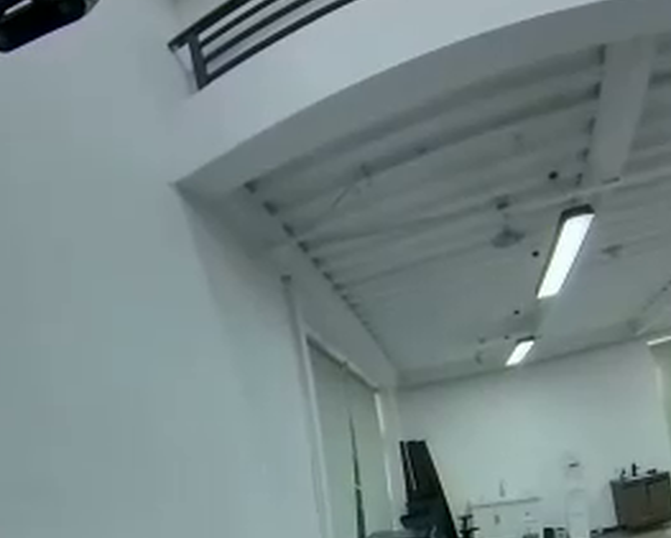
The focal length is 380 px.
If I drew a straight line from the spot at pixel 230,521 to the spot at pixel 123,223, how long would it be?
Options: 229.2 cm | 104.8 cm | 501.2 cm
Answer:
104.8 cm
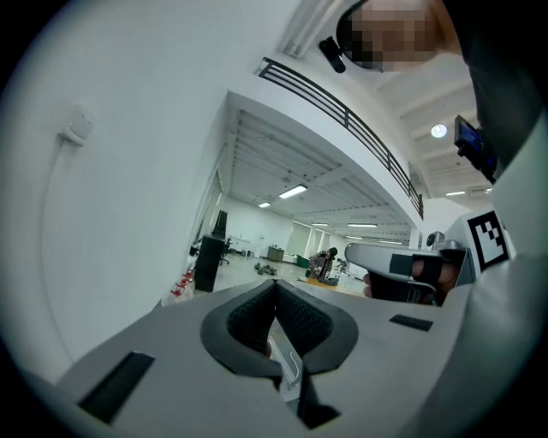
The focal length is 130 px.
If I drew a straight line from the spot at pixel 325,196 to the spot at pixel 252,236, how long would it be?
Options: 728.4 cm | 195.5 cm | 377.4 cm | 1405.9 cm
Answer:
377.4 cm
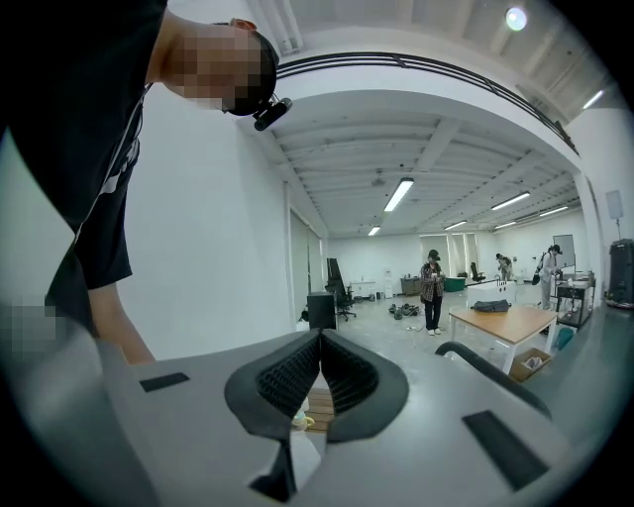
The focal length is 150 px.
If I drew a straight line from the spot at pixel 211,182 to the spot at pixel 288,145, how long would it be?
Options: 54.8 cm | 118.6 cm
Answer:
118.6 cm
